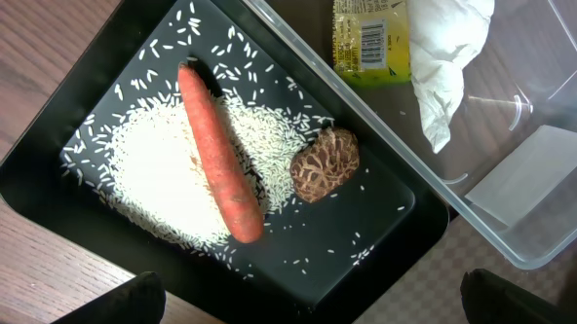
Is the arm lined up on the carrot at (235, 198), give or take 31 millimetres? no
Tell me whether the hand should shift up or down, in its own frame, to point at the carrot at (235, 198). Shift down.
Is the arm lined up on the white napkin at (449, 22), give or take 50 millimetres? no
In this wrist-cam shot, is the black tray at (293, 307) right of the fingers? no
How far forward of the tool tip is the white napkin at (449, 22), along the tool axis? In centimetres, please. 17.2 centimetres more.
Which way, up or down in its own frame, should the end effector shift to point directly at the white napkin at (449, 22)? You'd move up.
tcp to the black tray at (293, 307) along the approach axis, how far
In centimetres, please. The black tray at (293, 307) is 15.0 centimetres ahead.
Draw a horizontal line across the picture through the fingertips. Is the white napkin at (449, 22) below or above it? In the picture, the white napkin at (449, 22) is above the fingertips.
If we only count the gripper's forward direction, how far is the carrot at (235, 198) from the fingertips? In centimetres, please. 12.7 centimetres in the pointing direction.
